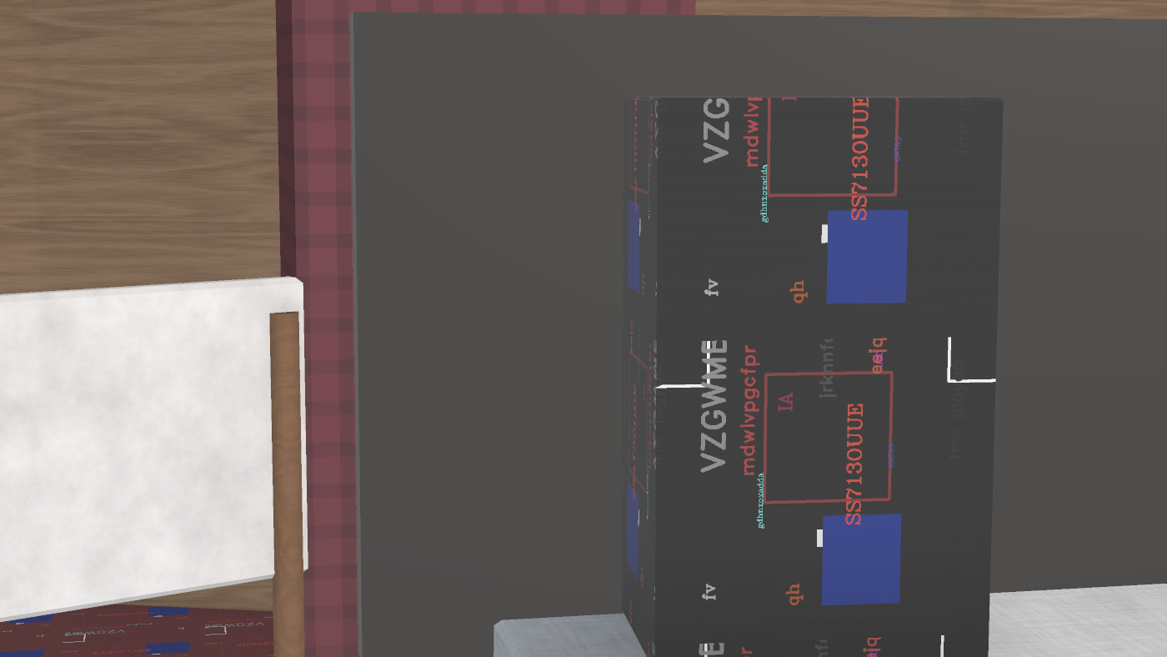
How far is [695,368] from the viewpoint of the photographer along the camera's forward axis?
508 mm

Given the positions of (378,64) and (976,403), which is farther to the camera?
(378,64)

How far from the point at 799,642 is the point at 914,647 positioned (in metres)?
0.032

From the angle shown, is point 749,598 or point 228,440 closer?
point 749,598

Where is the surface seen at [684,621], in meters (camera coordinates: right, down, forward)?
(0.027, 0.078, 0.516)

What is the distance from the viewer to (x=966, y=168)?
0.510 metres

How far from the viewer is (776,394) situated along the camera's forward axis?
0.512 m

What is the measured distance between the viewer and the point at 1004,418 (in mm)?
960

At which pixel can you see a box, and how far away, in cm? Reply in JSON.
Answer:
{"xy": [809, 374], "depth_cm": 51.2}

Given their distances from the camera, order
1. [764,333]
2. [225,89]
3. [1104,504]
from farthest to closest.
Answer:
[225,89] > [1104,504] > [764,333]

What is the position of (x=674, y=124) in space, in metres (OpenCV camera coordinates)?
(0.024, -0.053, 0.500)

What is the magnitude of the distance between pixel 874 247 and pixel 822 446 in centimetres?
5.5

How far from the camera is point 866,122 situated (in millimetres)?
506

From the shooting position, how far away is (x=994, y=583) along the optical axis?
0.970m

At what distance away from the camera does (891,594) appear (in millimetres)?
522

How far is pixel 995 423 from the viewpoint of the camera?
960mm

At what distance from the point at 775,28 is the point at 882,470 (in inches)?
17.08

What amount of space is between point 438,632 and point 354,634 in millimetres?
1837
